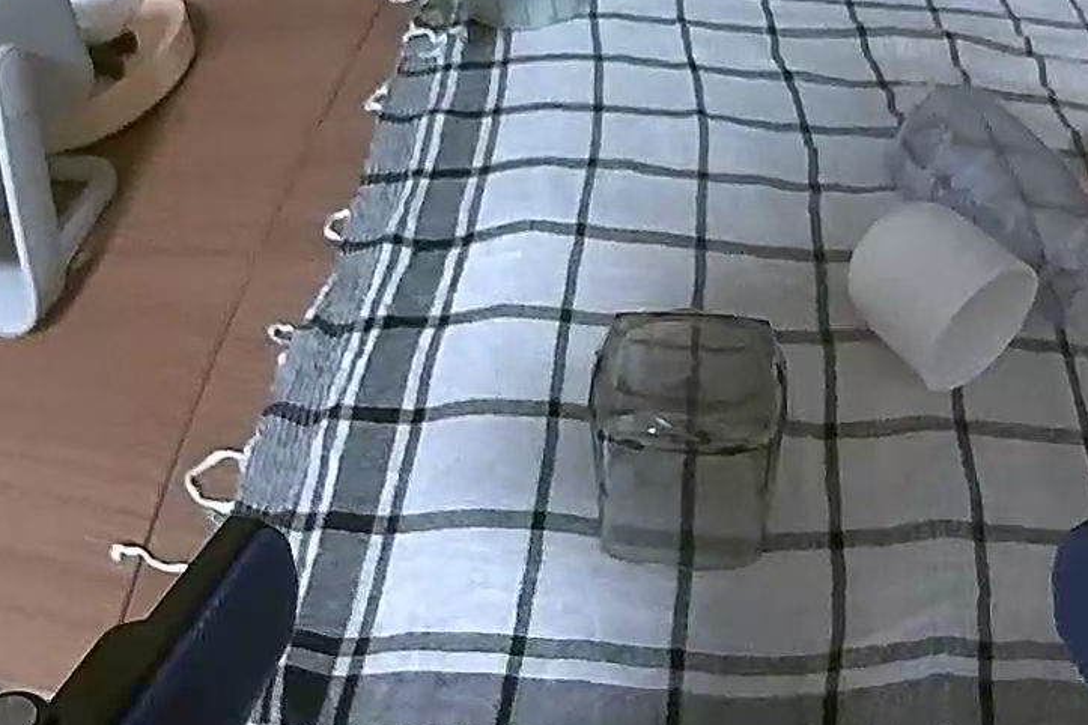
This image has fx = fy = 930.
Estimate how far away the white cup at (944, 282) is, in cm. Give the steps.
Physical span: about 6.3 cm
Edge pixels: (885, 342), (989, 238)
Apparent span = sqrt((989 - 885)^2 + (342 - 238)^2) = 147 px
Distance = focal length * physical span / apparent span = 930 * 6.3 / 147 = 39.9 cm
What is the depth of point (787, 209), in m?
0.482
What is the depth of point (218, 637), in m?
0.083
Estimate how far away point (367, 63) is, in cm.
58.5
